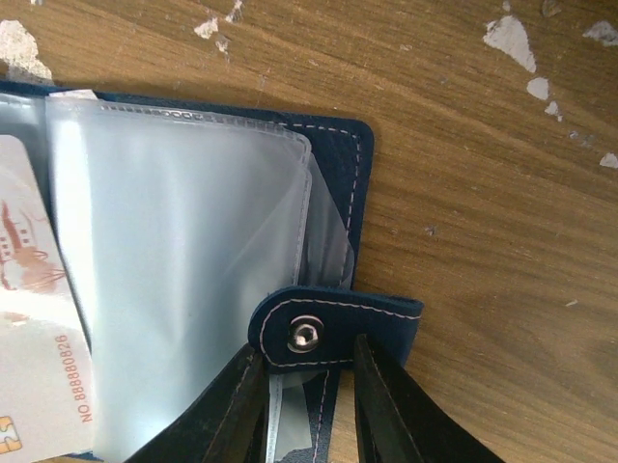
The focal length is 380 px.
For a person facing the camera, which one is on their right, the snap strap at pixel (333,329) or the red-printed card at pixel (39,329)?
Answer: the red-printed card
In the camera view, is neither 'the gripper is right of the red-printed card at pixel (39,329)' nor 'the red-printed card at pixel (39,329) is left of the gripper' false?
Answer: yes
